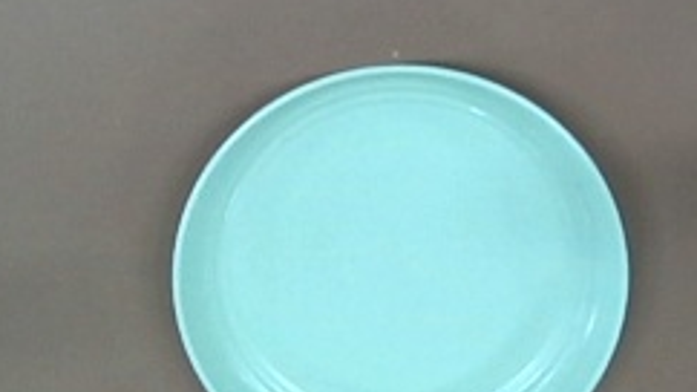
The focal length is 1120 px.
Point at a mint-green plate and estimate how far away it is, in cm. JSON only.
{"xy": [401, 255], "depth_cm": 50.5}
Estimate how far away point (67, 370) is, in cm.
51.9
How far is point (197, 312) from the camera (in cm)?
49.5
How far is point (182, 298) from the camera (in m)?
0.486
